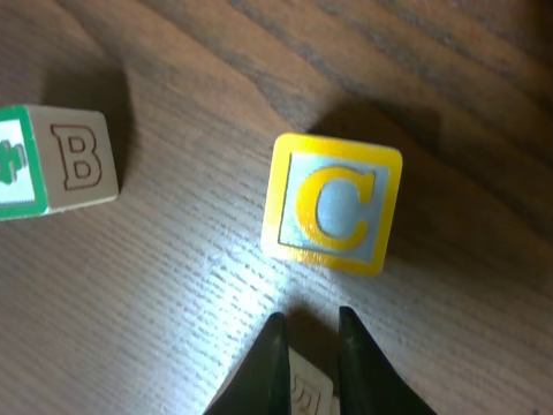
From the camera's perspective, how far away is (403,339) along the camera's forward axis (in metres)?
0.117

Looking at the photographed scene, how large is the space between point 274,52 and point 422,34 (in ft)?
0.141

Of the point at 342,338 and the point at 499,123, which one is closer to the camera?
the point at 342,338

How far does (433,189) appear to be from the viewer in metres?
0.107

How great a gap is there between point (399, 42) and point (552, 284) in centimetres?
8.3

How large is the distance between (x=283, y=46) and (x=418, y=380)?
0.114 metres

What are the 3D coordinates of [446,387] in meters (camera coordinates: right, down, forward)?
(0.055, 0.058, 0.116)

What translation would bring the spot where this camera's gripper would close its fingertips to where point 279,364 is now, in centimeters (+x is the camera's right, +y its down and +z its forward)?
(-0.6, -0.4, -2.3)

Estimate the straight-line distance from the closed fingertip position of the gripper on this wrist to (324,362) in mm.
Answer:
37

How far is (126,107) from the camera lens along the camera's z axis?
0.424 ft

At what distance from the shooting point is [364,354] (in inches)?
2.69

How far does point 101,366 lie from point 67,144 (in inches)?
3.47

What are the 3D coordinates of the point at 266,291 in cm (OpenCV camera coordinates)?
(-0.3, 2.8, 12.7)

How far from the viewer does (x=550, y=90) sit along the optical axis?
9.6cm

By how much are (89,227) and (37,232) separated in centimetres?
2.3

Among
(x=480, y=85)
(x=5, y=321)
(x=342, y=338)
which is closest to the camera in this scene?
(x=342, y=338)

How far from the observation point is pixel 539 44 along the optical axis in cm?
9.5

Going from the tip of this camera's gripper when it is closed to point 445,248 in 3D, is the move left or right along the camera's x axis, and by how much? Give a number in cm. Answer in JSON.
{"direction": "right", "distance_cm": 4.5}

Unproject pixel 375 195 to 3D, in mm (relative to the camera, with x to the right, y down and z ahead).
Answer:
(23, -3, 85)

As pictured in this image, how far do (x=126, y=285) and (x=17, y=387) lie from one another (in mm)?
74

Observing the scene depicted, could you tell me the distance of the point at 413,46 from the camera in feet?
0.338

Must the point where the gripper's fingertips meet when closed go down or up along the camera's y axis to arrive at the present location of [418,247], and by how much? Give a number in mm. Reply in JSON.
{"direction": "up", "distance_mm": 22}

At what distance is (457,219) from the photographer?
0.351 ft

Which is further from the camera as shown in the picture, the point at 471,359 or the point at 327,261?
the point at 471,359

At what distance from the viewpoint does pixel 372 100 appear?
0.108 meters

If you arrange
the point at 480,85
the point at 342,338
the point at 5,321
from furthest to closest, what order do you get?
the point at 5,321 → the point at 480,85 → the point at 342,338
